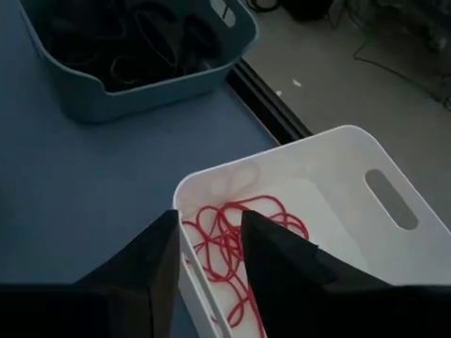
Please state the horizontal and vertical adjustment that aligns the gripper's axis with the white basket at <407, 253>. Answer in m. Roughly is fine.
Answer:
right by 0.17m and down by 0.10m
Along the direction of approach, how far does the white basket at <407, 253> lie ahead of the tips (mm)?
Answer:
115mm
